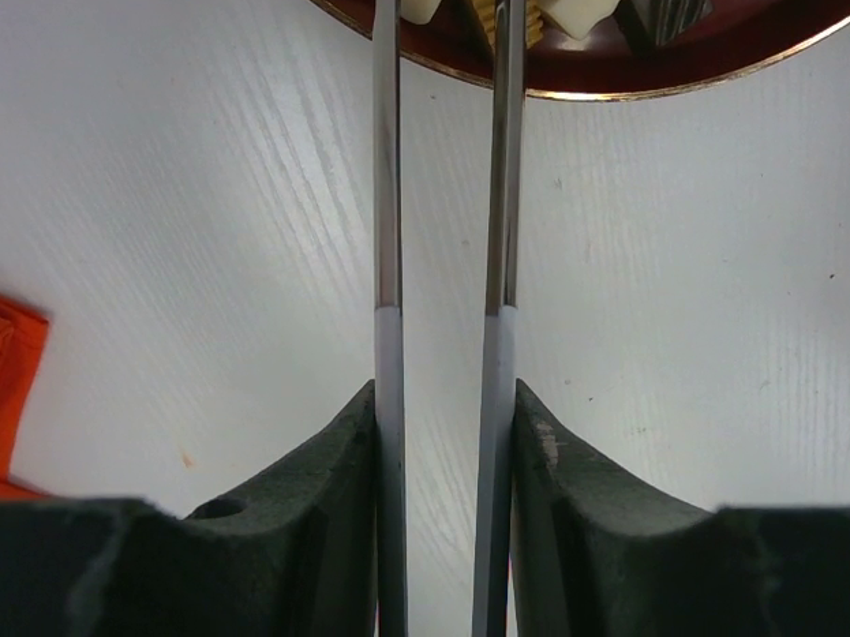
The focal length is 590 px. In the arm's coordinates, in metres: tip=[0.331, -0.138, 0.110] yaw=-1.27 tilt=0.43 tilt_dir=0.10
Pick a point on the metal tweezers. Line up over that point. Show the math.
Metal tweezers: pixel (490, 562)
Going straight down, the gripper lands at: (424, 248)
Offset right in the picture ≈ 0.003 m
Offset up in the picture ≈ -0.006 m
Picture right, in the arm's axes = (cos(yaw), sin(yaw)) = (cos(-1.27), sin(-1.27)) = (0.296, -0.955)
Picture up, in the arm's axes = (-sin(yaw), cos(yaw)) = (0.955, 0.296)
Move = offset right * picture right + offset up * picture up = 0.003 * (0.296, -0.955) + (-0.006) * (0.955, 0.296) = (-0.005, -0.005) m
Target = tip + move = (0.331, -0.138) + (-0.005, -0.005) = (0.326, -0.143) m
Length of the move = sqrt((-0.005)^2 + (-0.005)^2) = 0.007 m
Lined up before moving (within 0.02 m)? 0.007 < 0.02, so yes
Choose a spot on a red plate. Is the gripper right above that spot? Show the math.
Red plate: pixel (771, 17)
Going straight down, the gripper lands at: (424, 248)
Offset right in the picture ≈ 0.119 m
Offset up in the picture ≈ 0.084 m
Picture right, in the arm's axes = (cos(yaw), sin(yaw)) = (cos(-1.27), sin(-1.27)) = (0.296, -0.955)
Picture up, in the arm's axes = (-sin(yaw), cos(yaw)) = (0.955, 0.296)
Move = offset right * picture right + offset up * picture up = 0.119 * (0.296, -0.955) + 0.084 * (0.955, 0.296) = (0.115, -0.089) m
Target = tip + move = (0.331, -0.138) + (0.115, -0.089) = (0.446, -0.227) m
Length of the move = sqrt(0.115^2 + (-0.089)^2) = 0.145 m
Lined up (within 0.02 m)? 0.145 >= 0.02, so no
